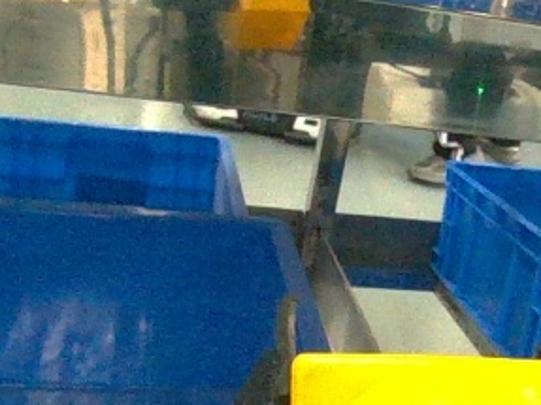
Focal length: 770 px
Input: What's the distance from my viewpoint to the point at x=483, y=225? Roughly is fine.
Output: Around 97 centimetres.
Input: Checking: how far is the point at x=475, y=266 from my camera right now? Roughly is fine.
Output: 100 centimetres, roughly.
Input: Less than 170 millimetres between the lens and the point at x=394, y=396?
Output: yes
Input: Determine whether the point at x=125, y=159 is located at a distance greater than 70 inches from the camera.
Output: no
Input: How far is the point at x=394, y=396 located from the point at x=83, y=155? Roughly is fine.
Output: It's about 102 centimetres.
